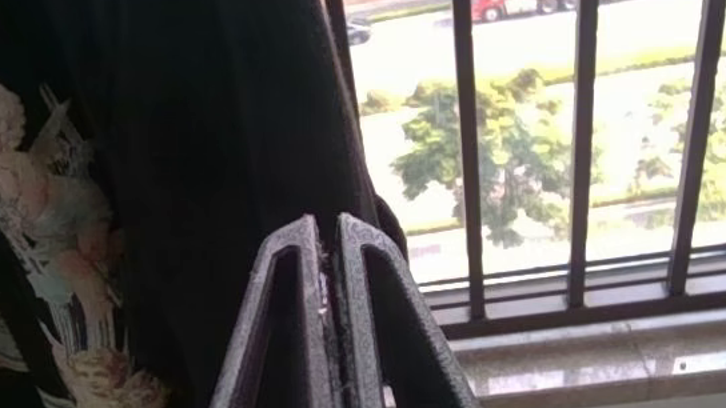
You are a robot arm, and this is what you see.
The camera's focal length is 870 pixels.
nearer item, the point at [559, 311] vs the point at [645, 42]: point at [645, 42]
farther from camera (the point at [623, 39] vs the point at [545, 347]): point at [545, 347]
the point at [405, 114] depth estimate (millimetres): 1036
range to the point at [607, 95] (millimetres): 1048
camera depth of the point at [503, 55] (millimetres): 1003
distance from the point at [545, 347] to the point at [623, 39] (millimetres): 432
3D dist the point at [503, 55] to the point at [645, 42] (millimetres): 152
